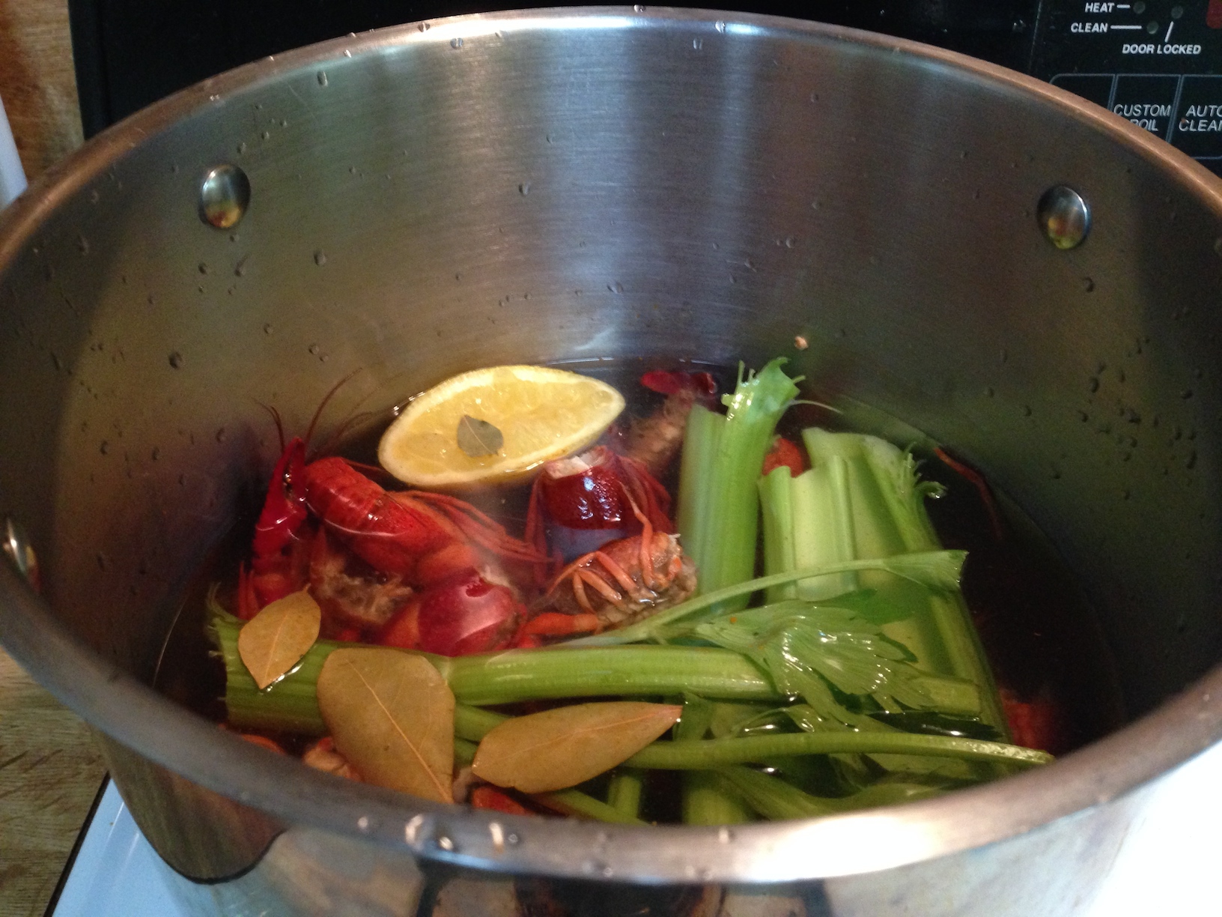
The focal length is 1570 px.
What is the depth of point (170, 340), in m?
0.413
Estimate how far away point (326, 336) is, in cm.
46.2
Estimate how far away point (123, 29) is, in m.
0.443
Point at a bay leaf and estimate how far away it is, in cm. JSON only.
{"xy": [570, 742], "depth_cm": 33.6}
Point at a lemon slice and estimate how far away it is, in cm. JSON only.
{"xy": [505, 405], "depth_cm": 47.9}
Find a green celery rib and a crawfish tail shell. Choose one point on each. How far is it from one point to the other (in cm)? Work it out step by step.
Green celery rib: at (500, 679), depth ≈ 37.5 cm
Crawfish tail shell: at (371, 518), depth ≈ 43.4 cm
Gap in the image plane ≈ 5.4 cm
Depth gap = 43.4 - 37.5 = 5.9 cm
Total distance = √(gap in the image plane² + depth gap²) = √(5.4² + 5.9²) = 8.0 cm
